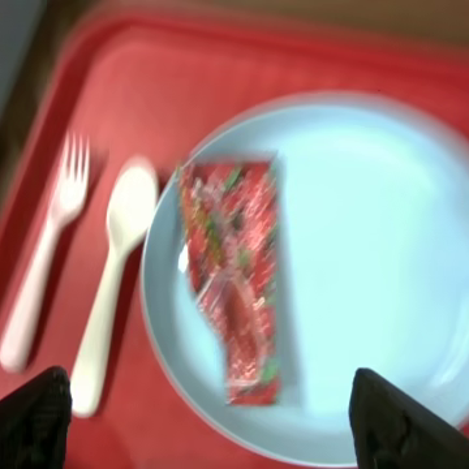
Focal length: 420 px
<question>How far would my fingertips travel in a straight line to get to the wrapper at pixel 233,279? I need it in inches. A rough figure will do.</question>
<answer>6</answer>
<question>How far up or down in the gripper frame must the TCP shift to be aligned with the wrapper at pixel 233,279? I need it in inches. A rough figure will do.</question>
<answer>2 down</answer>
